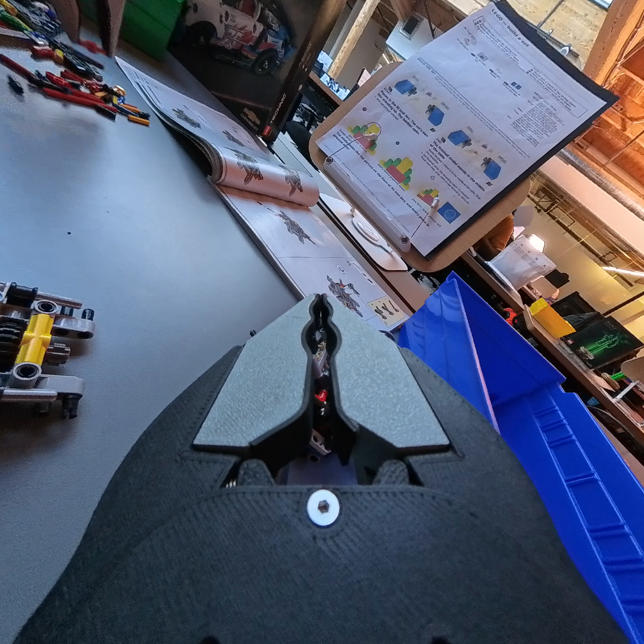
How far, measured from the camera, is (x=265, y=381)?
81 mm

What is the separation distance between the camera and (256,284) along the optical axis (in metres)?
0.26

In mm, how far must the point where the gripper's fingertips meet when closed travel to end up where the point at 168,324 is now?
102

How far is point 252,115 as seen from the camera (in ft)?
1.82

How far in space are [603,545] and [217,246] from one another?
41.8cm

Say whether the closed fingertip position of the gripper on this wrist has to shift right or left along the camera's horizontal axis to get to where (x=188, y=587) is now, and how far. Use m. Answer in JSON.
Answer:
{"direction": "left", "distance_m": 0.020}

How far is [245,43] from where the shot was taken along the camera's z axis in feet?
1.67

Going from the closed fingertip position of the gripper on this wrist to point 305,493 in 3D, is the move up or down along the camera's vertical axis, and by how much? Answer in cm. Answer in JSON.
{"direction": "down", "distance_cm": 4.7}

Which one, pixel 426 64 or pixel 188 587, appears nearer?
pixel 188 587

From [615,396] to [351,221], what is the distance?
1.66 m

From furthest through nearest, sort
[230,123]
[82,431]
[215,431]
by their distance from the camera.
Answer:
[230,123] → [82,431] → [215,431]

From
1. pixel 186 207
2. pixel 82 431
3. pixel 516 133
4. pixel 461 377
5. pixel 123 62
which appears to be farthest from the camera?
pixel 516 133

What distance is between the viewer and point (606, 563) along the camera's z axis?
0.695 feet

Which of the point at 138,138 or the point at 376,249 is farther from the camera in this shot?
the point at 376,249

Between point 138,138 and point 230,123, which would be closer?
point 138,138

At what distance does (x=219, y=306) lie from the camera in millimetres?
210

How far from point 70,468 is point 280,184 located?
0.38 meters

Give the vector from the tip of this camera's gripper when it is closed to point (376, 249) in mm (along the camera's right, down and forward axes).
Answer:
(116, -142, 424)

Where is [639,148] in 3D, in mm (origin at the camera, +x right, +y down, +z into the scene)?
(5239, -2862, 4464)

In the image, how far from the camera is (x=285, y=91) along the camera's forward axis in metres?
0.53

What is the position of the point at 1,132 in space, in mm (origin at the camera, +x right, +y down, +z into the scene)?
(-224, -132, 189)

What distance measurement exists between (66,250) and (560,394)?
20.17 inches

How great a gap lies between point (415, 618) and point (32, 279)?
207 mm

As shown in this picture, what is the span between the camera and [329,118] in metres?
0.49

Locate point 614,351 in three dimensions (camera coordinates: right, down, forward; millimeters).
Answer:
(1500, 149, 1384)

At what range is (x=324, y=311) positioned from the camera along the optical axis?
0.12 metres

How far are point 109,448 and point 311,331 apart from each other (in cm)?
10.4
